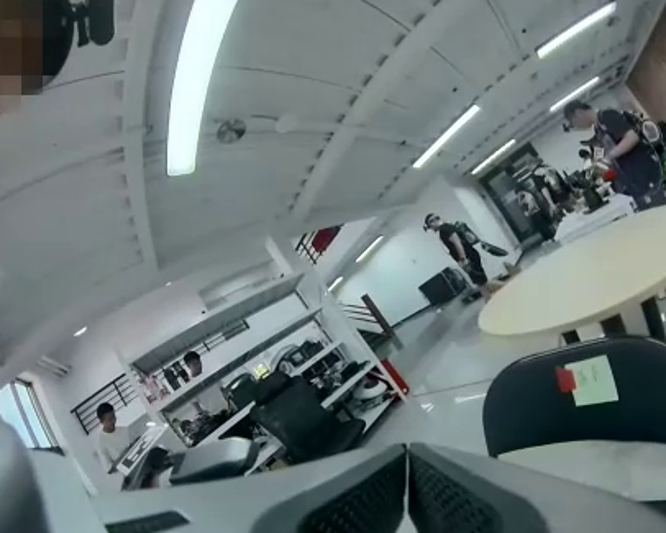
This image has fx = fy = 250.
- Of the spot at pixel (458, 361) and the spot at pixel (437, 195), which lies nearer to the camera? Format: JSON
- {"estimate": "spot at pixel (458, 361)"}
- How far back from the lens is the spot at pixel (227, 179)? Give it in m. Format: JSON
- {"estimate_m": 2.61}
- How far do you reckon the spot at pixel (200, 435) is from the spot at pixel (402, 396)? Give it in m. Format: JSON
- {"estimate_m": 1.95}
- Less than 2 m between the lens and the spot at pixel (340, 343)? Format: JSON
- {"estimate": false}
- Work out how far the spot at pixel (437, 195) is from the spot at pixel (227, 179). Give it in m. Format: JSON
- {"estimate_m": 4.22}
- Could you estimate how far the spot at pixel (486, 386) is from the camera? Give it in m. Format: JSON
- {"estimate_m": 1.55}
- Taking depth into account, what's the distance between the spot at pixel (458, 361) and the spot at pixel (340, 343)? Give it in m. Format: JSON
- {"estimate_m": 1.41}
